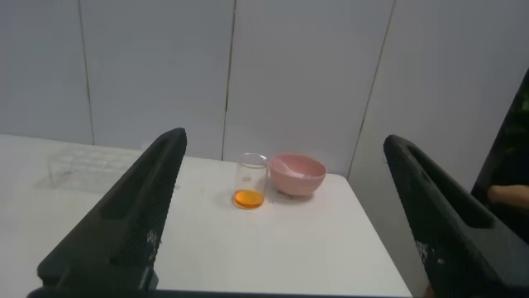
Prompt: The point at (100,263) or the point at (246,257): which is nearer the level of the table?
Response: point at (246,257)

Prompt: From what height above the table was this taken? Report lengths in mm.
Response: 344

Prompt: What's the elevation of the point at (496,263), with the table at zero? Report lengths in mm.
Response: 302

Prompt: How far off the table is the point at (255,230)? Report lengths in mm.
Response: 0

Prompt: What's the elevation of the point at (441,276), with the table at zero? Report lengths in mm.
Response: 287

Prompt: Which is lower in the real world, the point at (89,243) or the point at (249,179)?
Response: point at (249,179)

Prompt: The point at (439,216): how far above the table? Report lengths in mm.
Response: 303

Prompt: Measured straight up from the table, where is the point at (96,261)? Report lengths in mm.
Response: 292

